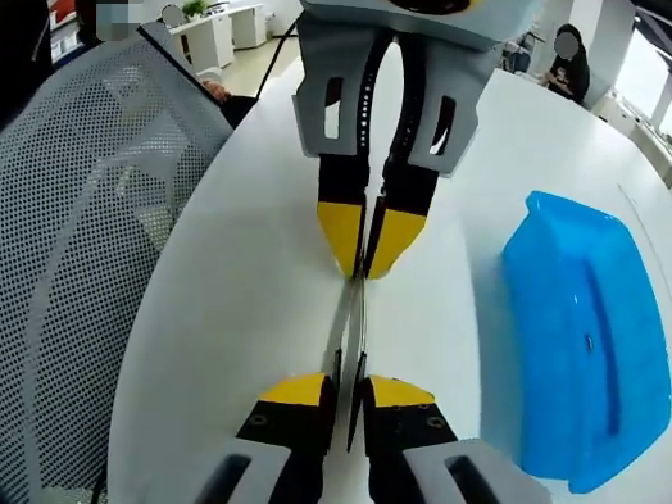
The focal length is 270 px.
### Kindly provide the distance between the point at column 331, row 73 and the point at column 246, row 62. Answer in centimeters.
351.8 cm.

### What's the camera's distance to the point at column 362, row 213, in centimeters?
12.4 cm.

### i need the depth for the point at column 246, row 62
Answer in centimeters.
257.7 cm.

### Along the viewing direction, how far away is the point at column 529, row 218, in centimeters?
12.9 cm.

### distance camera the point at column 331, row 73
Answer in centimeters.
9.2 cm.

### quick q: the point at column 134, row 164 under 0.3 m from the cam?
Yes.

